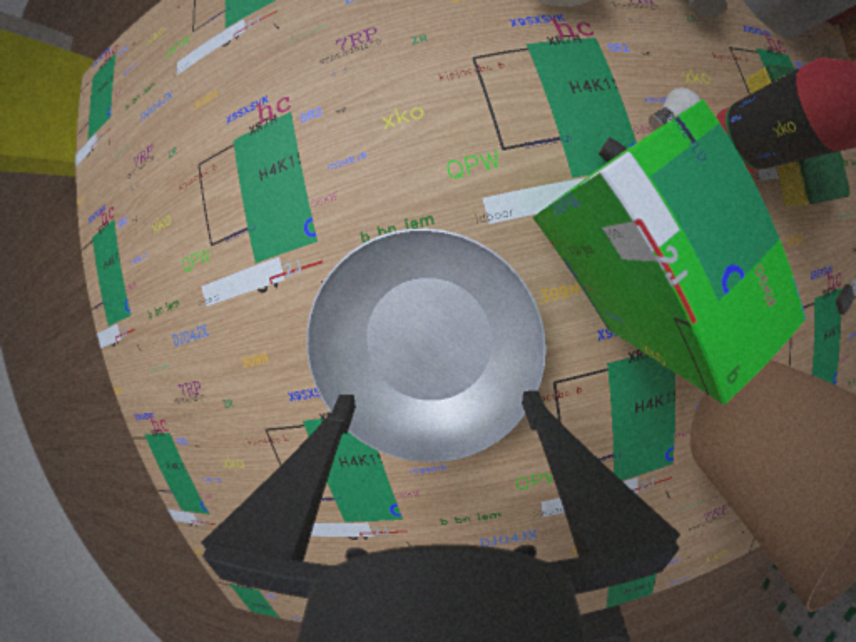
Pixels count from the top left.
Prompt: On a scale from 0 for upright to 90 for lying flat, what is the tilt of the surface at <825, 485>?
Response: approximately 1 degree

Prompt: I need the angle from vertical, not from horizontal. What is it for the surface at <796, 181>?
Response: approximately 1 degree

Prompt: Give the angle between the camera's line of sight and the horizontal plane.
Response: approximately 77 degrees

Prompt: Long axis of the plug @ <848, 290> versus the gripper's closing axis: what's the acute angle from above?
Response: approximately 40 degrees

